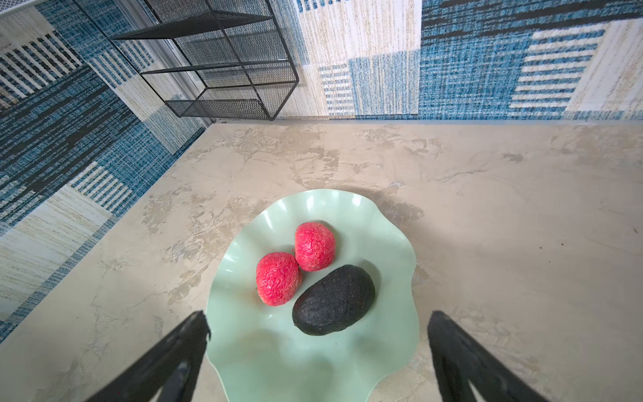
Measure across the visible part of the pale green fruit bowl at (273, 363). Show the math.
Physical span ~ 21.9 cm
Opposite edges: (209, 295), (411, 295)
Span in the image = 411 - 209 = 202 px
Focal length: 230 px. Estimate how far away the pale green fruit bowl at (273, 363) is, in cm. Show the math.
Depth = focal length * physical span / span in the image = 230 * 21.9 / 202 = 24.9 cm
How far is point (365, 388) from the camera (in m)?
0.18
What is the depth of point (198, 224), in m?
0.44
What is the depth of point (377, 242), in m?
0.26
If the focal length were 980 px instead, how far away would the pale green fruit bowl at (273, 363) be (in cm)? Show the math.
Depth = focal length * physical span / span in the image = 980 * 21.9 / 202 = 106.2 cm
